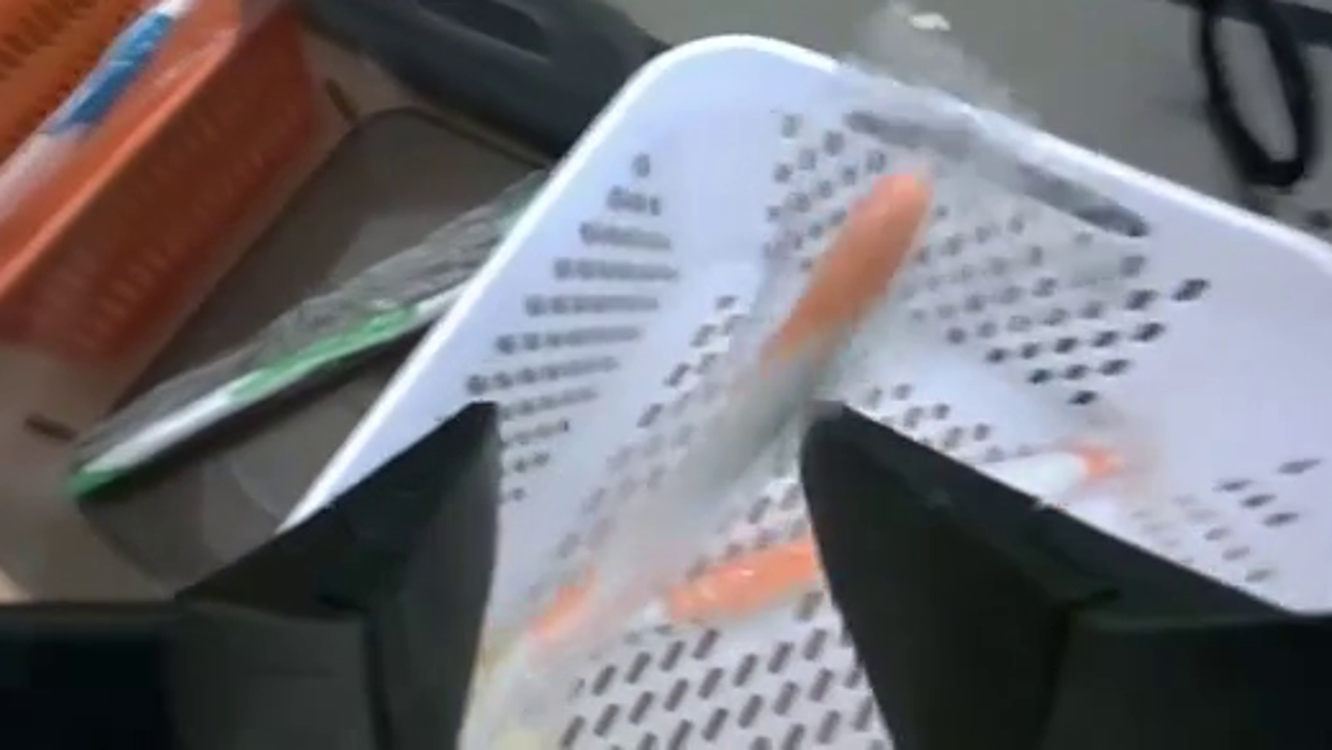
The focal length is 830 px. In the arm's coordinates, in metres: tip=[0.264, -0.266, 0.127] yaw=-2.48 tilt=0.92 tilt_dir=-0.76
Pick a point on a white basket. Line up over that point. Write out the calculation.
White basket: pixel (1217, 340)
Where the gripper would land: (698, 597)
Error right in the picture ≈ 0.106 m
Error up in the picture ≈ 0.033 m
Picture right, in the arm's axes = (cos(yaw), sin(yaw)) = (cos(-2.48), sin(-2.48)) = (-0.789, -0.614)
Picture up, in the arm's axes = (-sin(yaw), cos(yaw)) = (0.614, -0.789)
Move = error right × picture right + error up × picture up = 0.106 × (-0.789, -0.614) + 0.033 × (0.614, -0.789) = (-0.063, -0.091) m
New position = tip + move = (0.264, -0.266) + (-0.063, -0.091) = (0.201, -0.357) m
Length of the move = √((-0.063)² + (-0.091)²) = 0.111 m
Lined up to begin with (within 0.02 m)? 0.111 ≥ 0.02, so no
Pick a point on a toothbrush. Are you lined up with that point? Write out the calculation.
Toothbrush: pixel (42, 155)
Where the gripper would land: (698, 597)
Error right in the picture ≈ -0.214 m
Error up in the picture ≈ 0.149 m
Picture right, in the arm's axes = (cos(yaw), sin(yaw)) = (cos(-2.48), sin(-2.48)) = (-0.789, -0.614)
Picture up, in the arm's axes = (-sin(yaw), cos(yaw)) = (0.614, -0.789)
Move = error right × picture right + error up × picture up = -0.214 × (-0.789, -0.614) + 0.149 × (0.614, -0.789) = (0.260, 0.014) m
New position = tip + move = (0.264, -0.266) + (0.260, 0.014) = (0.524, -0.252) m
Length of the move = √(0.260² + 0.014²) = 0.260 m
Lined up (within 0.02 m)? 0.260 ≥ 0.02, so no
